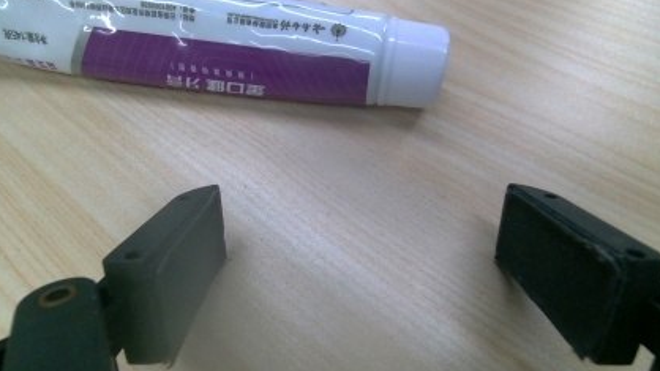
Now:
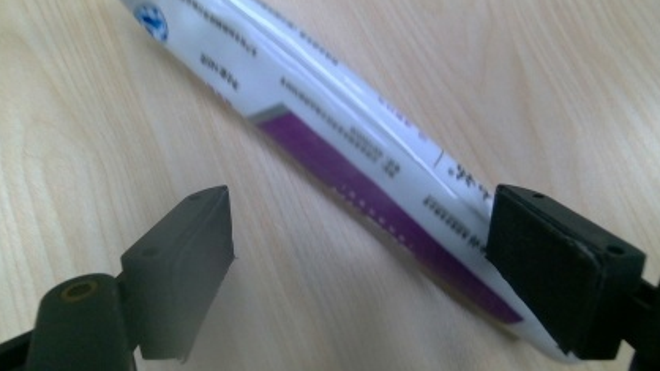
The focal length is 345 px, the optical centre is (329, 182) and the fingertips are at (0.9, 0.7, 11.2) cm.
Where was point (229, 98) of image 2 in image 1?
[48, 58]
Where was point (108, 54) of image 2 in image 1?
out of view
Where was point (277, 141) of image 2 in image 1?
[106, 67]
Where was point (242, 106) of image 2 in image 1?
[60, 55]
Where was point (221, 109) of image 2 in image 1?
[57, 84]
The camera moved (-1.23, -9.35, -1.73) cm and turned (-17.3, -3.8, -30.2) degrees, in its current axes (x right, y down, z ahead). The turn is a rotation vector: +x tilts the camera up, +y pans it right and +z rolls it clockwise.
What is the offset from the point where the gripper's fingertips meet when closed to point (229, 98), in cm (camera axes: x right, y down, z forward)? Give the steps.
Same point in image 1: (48, 58)
Lens distortion: small
Without the rotation = (48, 58) rotated by (17.3, 3.8, 30.2) degrees = (168, -221)
Parallax in y = -221 − 98 = -319 px
Pixels from centre = -221 − 182 = -403 px
Depth = (focal length × move down − pixels from centre × move ahead) / parallax = (345 × (-9.35) − (-403) × (-1.73)) / (-319) = (-3225.75 − 697.19) / (-319) = -3922.94 / (-319) = 12.3 cm
Right of the camera = (x − centre x) × depth / focal length = (229 − 329) × 12.3 / 345 = -3.6 cm
Down from the camera = (y − centre y) × depth / focal length = (98 − 182) × 12.3 / 345 = -3.0 cm
Offset = (right, down, depth) − fingertips = (-3.6, -3.0, 12.3) − (0.9, 0.7, 11.2) = (-4.5, -3.7, 1.1) cm
Would the fingertips close on that exact spot? no
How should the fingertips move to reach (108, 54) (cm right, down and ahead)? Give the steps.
Same point in image 1: out of view, so can't triangulate
Estimated depth ≈ 12.9 cm
Right of the camera ≈ -8.4 cm
Down from the camera ≈ -4.9 cm
Offset = (right, down, depth) − fingertips = (-8.4, -4.9, 12.9) − (0.9, 0.7, 11.2) = (-9.3, -5.6, 1.7) cm
Would the fingertips close on that exact spot? no
